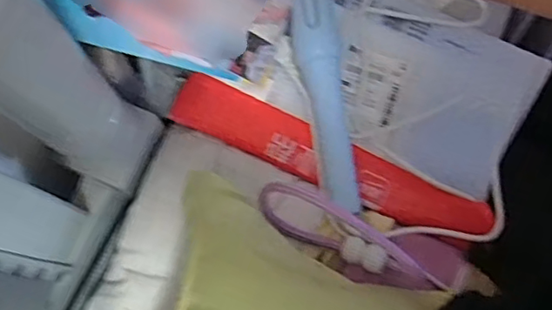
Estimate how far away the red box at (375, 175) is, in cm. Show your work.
Endpoints: (180, 93), (488, 232)
Actual size ≈ 35.6 cm
Size in the image = sqrt((488 - 180)^2 + (232 - 93)^2) = 338 px
Focal length ≈ 570 px
Depth = focal length * actual size / size in the image = 570 * 35.6 / 338 = 60.0 cm
